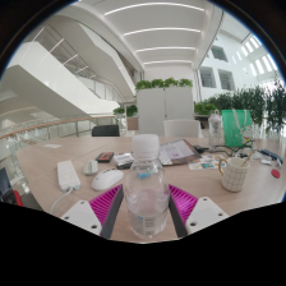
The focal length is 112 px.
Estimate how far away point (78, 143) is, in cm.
97.2
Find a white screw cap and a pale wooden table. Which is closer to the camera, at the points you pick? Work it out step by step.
White screw cap: at (146, 146), depth ~ 11.6 cm
Pale wooden table: at (51, 156), depth ~ 59.5 cm
Compare the depths: 11.6 < 59.5
Answer: white screw cap
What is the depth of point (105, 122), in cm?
470.3
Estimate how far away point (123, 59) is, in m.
5.218
